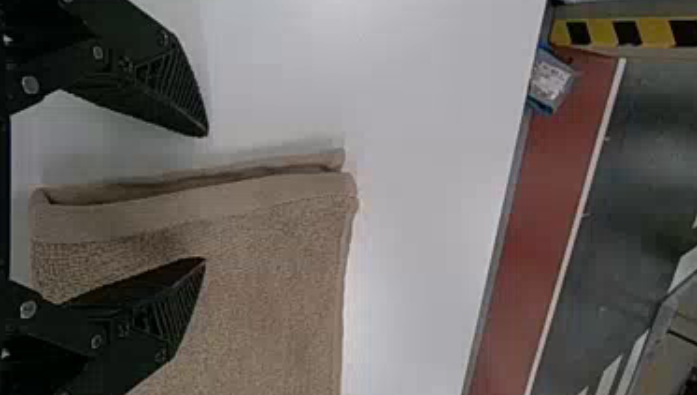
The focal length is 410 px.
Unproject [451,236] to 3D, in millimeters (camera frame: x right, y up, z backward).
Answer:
(91, -35, -358)

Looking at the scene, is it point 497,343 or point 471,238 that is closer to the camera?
point 471,238

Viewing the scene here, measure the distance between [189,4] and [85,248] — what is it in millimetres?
121

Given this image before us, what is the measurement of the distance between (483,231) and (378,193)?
0.496ft

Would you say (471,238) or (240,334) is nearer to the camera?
(240,334)

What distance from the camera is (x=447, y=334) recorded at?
15.89 inches

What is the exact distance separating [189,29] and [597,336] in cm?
446.6

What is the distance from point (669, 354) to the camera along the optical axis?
6171 millimetres

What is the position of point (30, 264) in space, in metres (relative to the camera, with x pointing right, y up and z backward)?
(-0.139, -0.030, -0.176)

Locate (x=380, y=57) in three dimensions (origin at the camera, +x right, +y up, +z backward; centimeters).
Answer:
(2.0, 8.7, -25.2)

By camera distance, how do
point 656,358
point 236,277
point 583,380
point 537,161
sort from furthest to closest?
point 656,358
point 583,380
point 537,161
point 236,277

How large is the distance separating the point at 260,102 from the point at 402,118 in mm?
107

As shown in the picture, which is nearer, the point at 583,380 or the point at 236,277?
the point at 236,277

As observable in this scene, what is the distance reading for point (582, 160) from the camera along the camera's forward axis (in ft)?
7.905

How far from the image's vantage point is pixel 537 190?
85.41 inches

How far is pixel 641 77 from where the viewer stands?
8.592 feet

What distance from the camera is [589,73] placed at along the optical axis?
215.3 centimetres

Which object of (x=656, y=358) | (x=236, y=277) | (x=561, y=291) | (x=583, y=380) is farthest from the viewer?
(x=656, y=358)

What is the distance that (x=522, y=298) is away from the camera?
2.446 meters

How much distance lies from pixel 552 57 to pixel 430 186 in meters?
1.660

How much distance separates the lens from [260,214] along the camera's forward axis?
23.4 centimetres

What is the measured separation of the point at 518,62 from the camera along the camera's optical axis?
13.43 inches

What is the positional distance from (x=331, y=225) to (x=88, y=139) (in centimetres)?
14.3
